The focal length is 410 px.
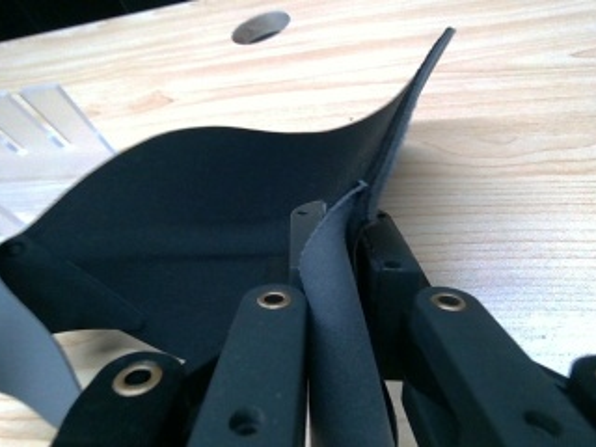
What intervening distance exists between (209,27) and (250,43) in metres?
0.07

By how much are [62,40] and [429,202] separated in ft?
1.55

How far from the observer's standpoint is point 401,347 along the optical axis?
0.08m

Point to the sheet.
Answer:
[218, 187]

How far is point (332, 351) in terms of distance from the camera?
0.222ft

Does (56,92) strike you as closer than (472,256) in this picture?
No

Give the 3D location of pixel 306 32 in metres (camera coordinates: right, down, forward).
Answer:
(0.007, -0.146, 0.308)

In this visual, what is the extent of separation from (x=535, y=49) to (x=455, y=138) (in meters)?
0.08

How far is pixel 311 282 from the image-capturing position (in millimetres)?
80

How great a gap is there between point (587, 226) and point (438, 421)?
0.12m

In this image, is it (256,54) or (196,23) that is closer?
(256,54)

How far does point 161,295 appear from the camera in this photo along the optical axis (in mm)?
178

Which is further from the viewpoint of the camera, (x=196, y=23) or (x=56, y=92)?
(x=196, y=23)

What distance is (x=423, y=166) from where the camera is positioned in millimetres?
186

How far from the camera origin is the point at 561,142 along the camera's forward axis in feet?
0.56

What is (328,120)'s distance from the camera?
234mm

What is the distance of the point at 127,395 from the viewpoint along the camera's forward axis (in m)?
0.06

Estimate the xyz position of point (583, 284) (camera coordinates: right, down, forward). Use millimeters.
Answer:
(96, 20, 134)
